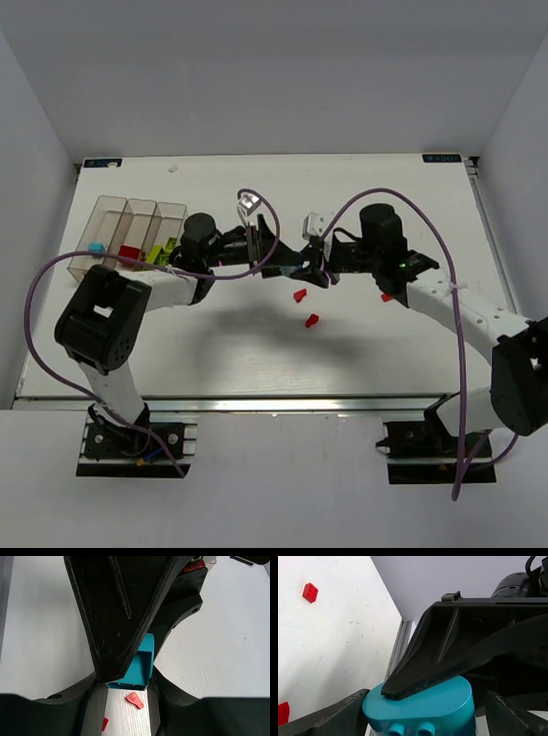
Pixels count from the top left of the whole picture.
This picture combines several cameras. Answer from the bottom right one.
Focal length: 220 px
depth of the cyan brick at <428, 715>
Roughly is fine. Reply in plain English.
In camera coordinates, the cyan brick at <428, 715> has a depth of 109 millimeters.

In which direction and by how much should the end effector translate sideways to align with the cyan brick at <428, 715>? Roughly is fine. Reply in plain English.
The left/right displacement of the cyan brick at <428, 715> relative to the tool tip is 2 millimeters to the right.

